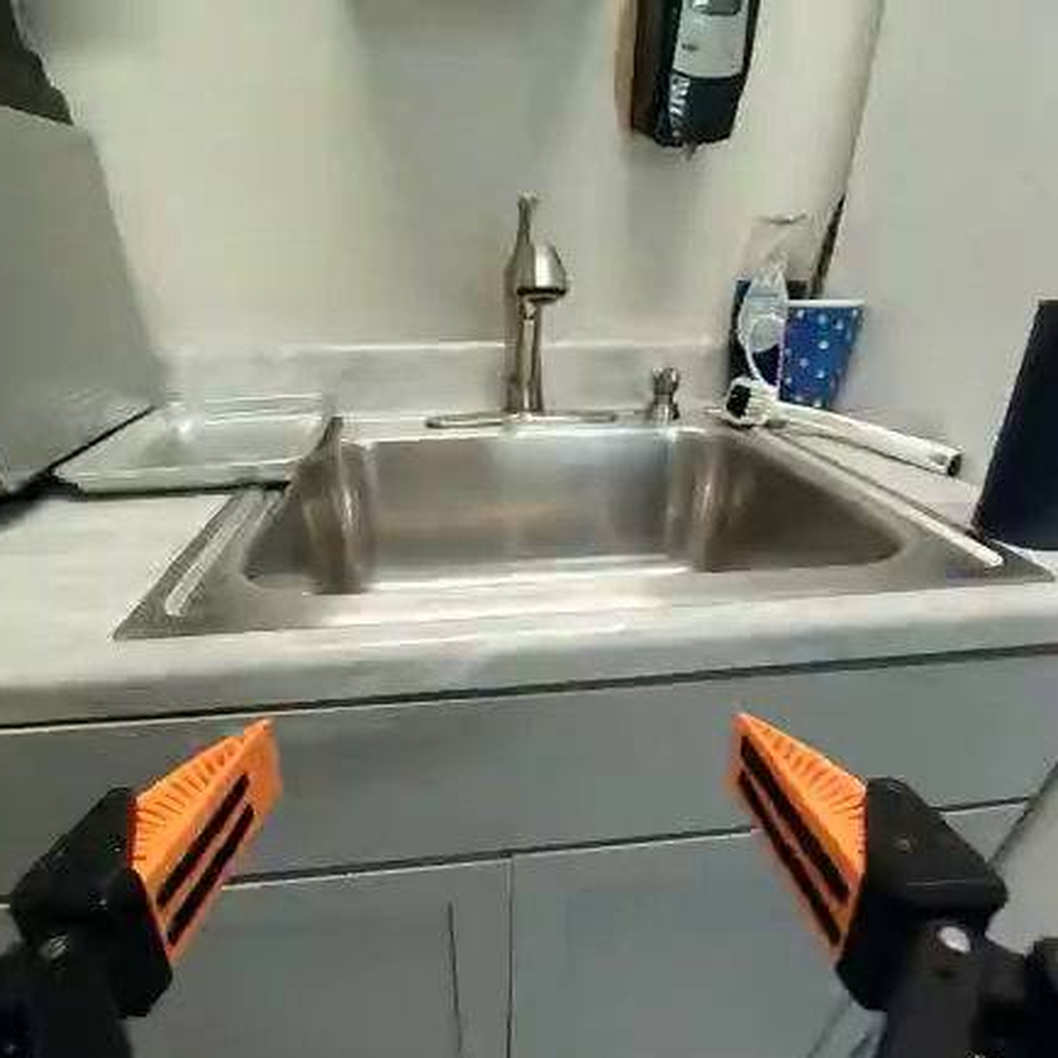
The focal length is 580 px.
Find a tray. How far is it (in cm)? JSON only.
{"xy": [198, 440], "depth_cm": 72.4}
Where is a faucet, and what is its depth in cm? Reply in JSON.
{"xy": [532, 279], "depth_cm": 52.1}
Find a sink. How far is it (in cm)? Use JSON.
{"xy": [500, 513], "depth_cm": 78.7}
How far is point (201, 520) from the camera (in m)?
0.507
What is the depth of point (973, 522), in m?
0.474
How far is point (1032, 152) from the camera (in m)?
0.484
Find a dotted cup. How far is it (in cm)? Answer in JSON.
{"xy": [817, 352], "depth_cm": 71.3}
